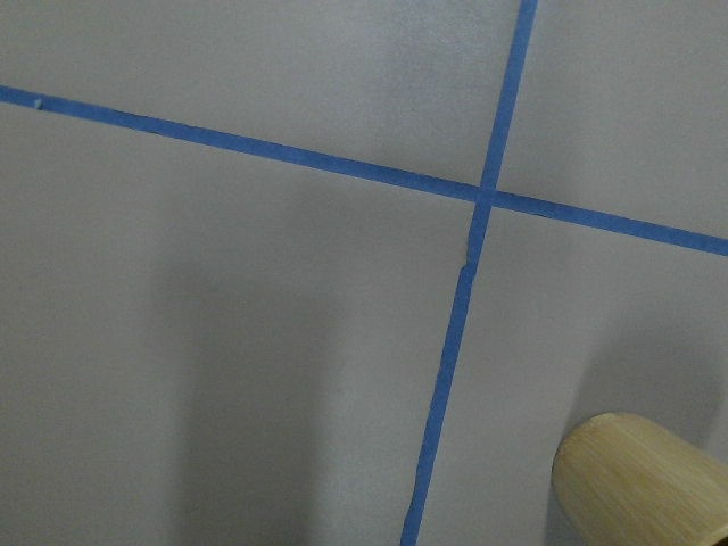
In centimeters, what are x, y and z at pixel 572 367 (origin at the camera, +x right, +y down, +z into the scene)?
(13.0, 6.0, 32.9)

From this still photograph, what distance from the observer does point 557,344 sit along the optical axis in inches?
12.94

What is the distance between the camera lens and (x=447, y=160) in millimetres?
327

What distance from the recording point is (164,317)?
1.087ft

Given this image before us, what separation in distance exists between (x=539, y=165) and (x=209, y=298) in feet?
0.73

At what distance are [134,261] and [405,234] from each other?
0.17m

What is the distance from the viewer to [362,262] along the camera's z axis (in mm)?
329

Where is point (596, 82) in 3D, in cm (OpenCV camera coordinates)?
(14.3, -11.7, 32.5)

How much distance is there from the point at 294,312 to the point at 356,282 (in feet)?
0.14

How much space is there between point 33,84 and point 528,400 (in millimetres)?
370

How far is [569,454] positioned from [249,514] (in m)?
0.20

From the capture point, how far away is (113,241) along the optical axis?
0.33 m

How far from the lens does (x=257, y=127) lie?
329mm

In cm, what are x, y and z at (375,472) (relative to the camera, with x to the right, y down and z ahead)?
(0.7, 12.7, 33.1)

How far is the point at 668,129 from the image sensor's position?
1.067 ft

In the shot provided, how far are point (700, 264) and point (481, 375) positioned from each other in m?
0.15

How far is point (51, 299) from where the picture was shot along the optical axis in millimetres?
332

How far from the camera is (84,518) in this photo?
33.4cm
